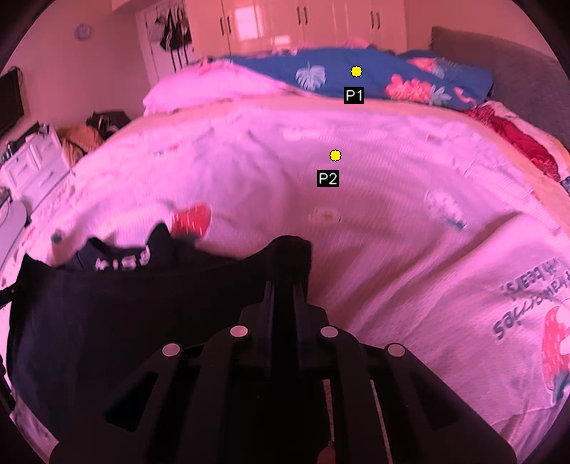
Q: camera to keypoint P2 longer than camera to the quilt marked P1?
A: no
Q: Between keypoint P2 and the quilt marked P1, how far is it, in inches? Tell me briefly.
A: Going straight from the quilt marked P1 to keypoint P2 covers 22.0 inches.
